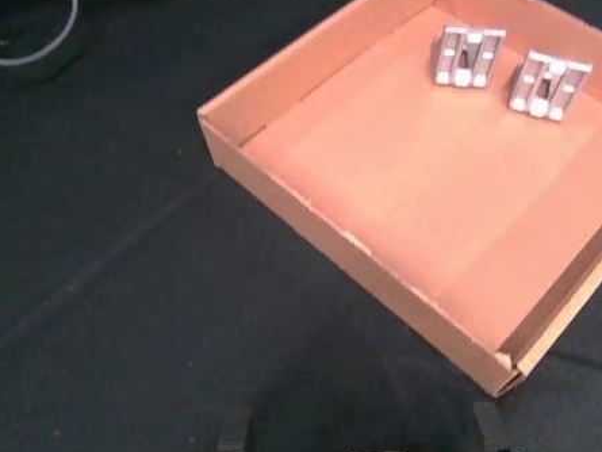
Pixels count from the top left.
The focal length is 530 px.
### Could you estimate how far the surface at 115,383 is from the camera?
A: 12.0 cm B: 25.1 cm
B

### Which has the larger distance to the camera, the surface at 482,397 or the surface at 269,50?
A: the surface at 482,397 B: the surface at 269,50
B

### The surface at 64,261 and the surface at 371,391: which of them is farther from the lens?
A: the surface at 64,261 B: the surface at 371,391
A

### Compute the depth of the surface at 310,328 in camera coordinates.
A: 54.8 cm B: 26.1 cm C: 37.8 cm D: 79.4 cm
B

